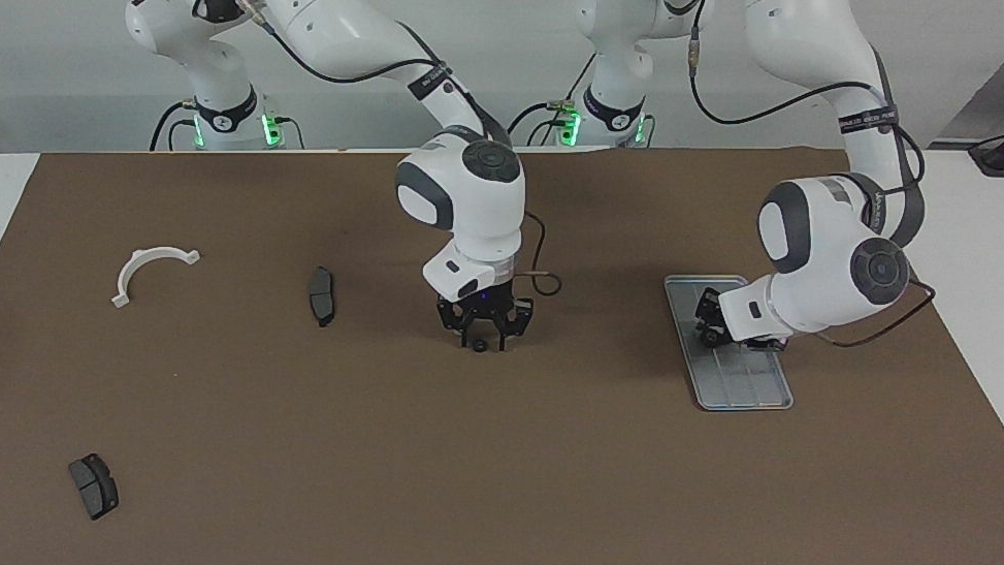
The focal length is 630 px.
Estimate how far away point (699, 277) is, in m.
1.060
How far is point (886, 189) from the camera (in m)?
0.727
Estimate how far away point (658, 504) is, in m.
0.853
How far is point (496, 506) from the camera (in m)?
0.847
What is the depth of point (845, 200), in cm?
71.4
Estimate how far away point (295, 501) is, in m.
0.848
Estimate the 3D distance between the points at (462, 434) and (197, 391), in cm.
39.6
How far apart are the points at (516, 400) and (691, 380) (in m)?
0.270
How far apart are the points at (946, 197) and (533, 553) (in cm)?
106.9
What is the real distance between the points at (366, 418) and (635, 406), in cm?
39.7
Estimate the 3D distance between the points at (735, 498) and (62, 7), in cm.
185.5
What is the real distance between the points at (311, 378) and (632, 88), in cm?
84.0
